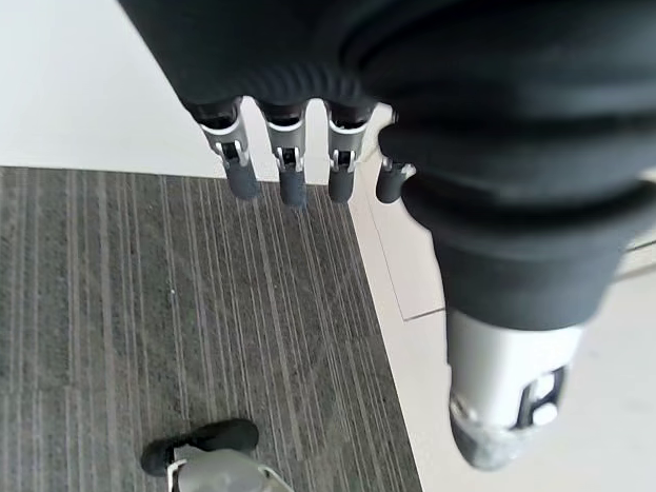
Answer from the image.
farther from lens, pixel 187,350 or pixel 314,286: Pixel 314,286
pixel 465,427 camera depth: 6.2 cm
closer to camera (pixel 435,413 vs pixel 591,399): Pixel 591,399
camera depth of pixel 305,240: 81.3 cm
